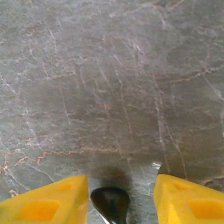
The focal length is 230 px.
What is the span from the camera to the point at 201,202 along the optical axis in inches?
2.79

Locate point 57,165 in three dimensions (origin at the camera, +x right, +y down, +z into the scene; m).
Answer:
(-0.025, 0.024, 0.107)

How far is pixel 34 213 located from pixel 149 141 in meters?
0.04

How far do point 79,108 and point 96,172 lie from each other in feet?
0.10

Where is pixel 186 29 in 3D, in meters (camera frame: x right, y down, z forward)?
(0.023, -0.025, 0.068)

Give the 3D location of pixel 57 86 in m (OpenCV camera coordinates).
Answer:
(-0.021, -0.010, 0.091)

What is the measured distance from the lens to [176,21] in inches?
2.68

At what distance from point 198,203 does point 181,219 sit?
0.01m

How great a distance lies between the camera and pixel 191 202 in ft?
0.23

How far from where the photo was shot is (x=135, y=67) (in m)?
0.08

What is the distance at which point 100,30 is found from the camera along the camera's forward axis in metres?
0.08

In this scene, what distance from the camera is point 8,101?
0.10m

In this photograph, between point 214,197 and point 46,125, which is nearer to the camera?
point 214,197

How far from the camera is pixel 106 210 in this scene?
0.10 m

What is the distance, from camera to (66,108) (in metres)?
0.09

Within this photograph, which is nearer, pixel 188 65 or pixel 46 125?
pixel 188 65

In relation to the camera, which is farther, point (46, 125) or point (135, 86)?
point (46, 125)

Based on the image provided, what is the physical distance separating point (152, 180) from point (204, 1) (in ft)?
0.22

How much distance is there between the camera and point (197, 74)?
72mm

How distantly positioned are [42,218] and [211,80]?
0.07 m
